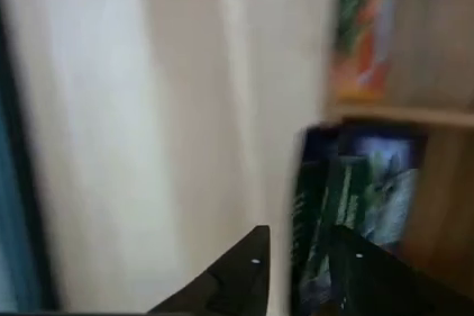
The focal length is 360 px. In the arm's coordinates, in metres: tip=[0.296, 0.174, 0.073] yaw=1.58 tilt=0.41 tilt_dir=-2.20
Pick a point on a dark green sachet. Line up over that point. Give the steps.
Dark green sachet: pixel (349, 214)
Spot straight below the gripper: (306, 236)
Error right in the picture ≈ 0.011 m
Error up in the picture ≈ 0.004 m
Picture right, in the arm's axes = (cos(yaw), sin(yaw)) = (cos(1.58), sin(1.58)) = (-0.009, 1.000)
Picture up, in the arm's axes = (-sin(yaw), cos(yaw)) = (-1.000, -0.009)
Move = error right · picture right + error up · picture up = 0.011 · (-0.009, 1.000) + 0.004 · (-1.000, -0.009) = (-0.004, 0.011) m
Goal = tip + move = (0.296, 0.174) + (-0.004, 0.011) = (0.292, 0.185) m
Distance to move = √((-0.004)² + 0.011²) = 0.012 m
Lined up to begin with (within 0.02 m)? 0.012 < 0.02, so yes
